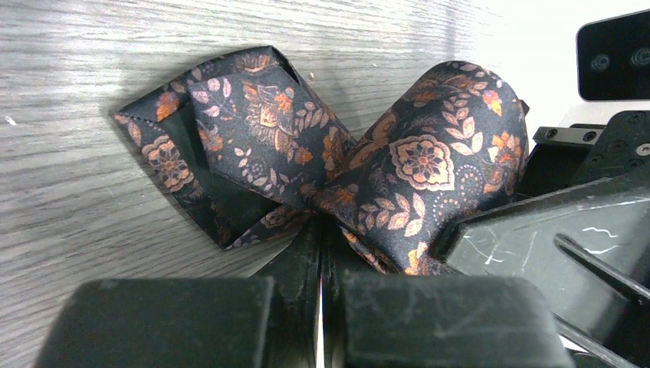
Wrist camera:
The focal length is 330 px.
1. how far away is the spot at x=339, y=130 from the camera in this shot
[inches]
5.3
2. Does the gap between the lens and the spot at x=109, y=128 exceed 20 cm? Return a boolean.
False
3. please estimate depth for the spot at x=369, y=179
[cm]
10.0
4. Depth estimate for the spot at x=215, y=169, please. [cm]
10.5
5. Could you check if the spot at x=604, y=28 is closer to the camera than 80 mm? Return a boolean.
False
